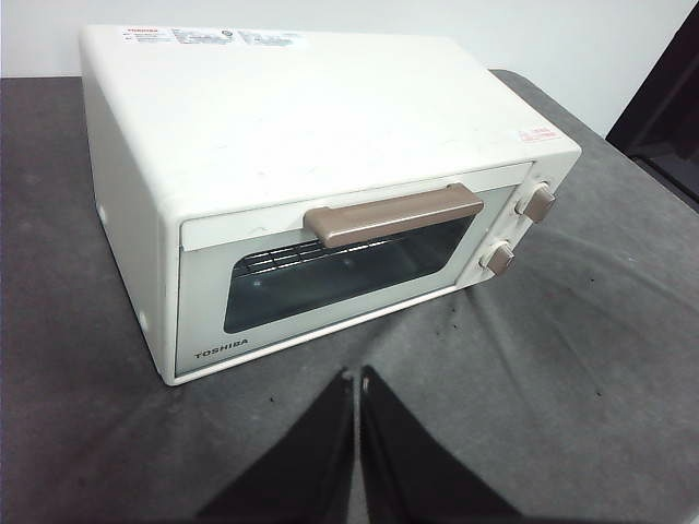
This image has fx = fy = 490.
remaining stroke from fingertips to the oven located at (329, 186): 7.7in
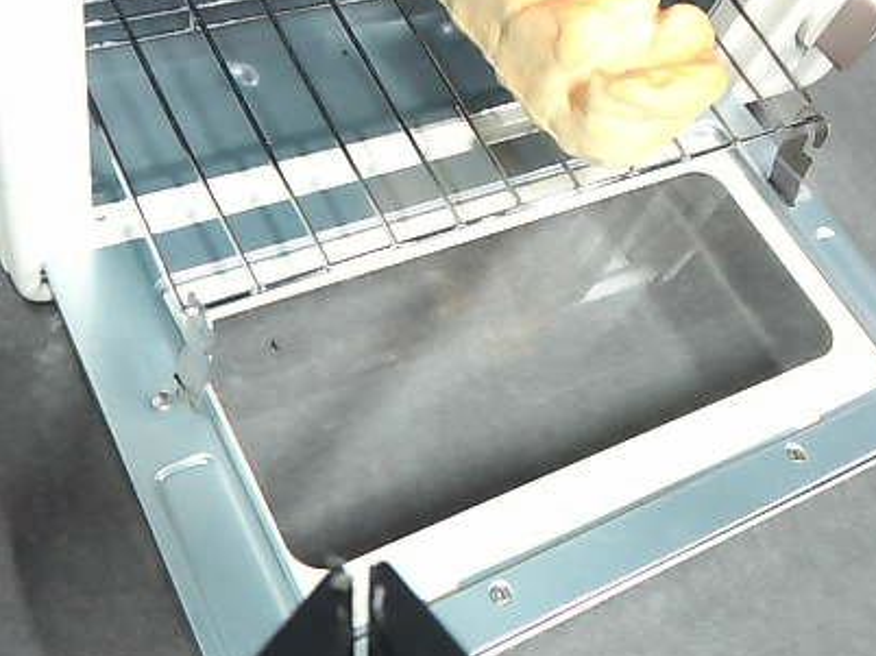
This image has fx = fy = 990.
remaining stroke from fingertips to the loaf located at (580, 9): 8.6in
